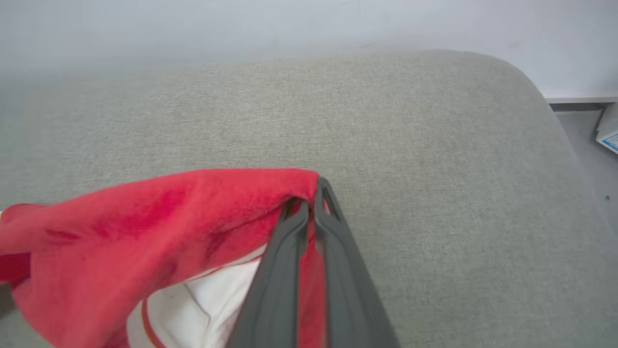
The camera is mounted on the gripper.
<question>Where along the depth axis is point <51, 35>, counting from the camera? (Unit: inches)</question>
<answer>15.5</answer>
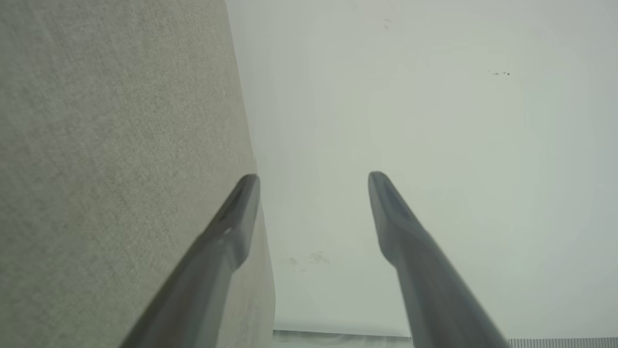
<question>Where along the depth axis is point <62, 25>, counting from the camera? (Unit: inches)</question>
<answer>5.2</answer>
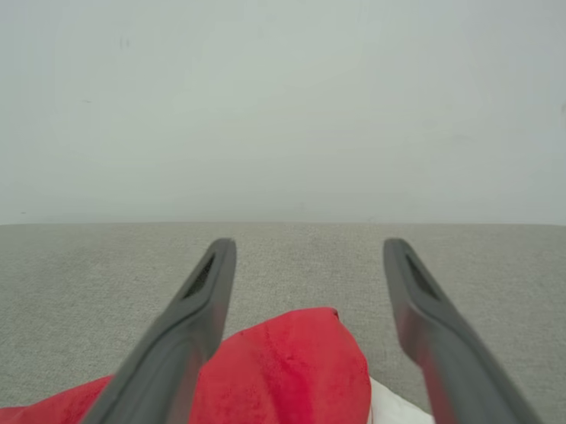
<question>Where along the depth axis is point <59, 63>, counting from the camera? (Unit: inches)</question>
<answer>26.8</answer>
